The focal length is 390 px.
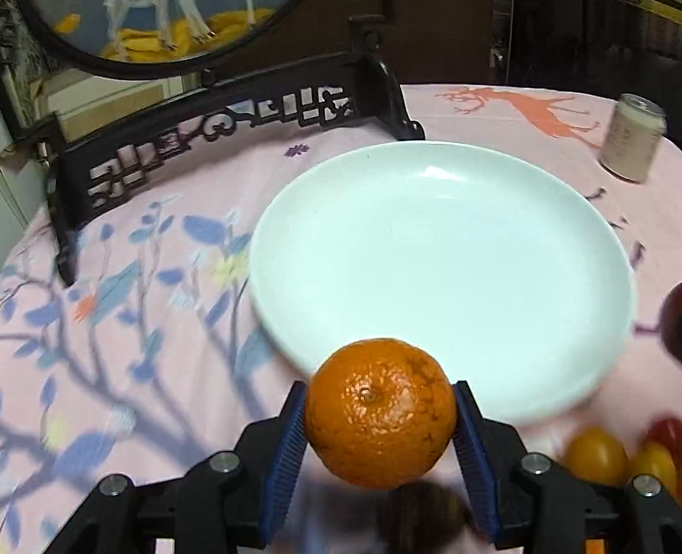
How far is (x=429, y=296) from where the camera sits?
243 millimetres

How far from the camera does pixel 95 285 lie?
11.27 inches

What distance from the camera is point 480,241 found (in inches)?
10.86

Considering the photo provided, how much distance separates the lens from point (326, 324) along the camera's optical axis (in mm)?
231

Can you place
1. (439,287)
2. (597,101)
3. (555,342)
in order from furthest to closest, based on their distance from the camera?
(597,101), (439,287), (555,342)

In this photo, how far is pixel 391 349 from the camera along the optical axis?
0.11m

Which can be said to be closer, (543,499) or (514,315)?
(543,499)

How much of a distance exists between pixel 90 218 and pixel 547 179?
1.456ft

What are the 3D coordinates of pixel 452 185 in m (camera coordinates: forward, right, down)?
(0.316, 0.095, -0.079)

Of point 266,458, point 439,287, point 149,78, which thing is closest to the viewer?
point 266,458

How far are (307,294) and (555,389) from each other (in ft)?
0.52

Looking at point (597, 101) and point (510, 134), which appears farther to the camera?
point (597, 101)

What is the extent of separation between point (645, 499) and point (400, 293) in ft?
0.66

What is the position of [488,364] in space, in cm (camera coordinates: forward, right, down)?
(20.4, 8.3, 5.0)

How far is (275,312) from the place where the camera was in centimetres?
20.9

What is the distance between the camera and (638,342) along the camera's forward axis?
20.5 cm

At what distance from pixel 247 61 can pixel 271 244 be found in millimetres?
946

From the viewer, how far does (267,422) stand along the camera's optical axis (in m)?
0.10

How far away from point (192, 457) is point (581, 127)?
56.1 centimetres

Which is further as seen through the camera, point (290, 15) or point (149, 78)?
point (290, 15)

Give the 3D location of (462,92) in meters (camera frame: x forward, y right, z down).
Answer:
(0.488, 0.167, -0.266)

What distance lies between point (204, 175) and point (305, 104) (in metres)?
0.13

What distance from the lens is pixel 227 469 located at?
0.07 metres
